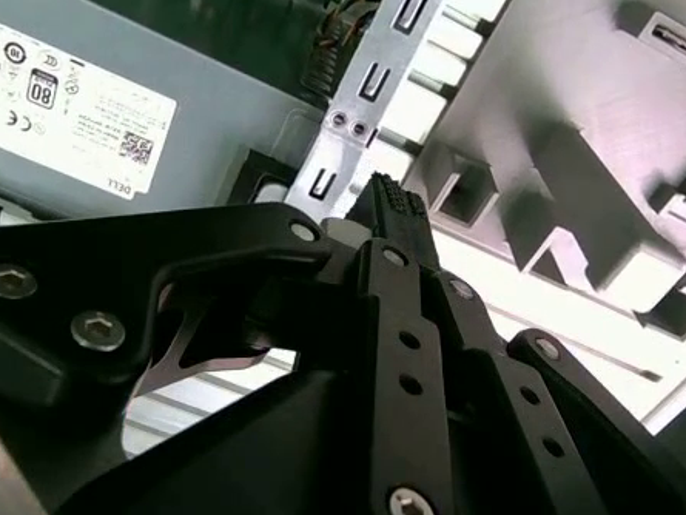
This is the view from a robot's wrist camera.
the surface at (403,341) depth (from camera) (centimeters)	9.7
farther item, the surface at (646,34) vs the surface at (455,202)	surface at (455,202)
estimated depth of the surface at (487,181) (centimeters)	35.1
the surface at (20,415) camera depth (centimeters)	7.3
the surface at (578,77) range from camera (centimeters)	34.3
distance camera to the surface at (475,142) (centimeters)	36.6
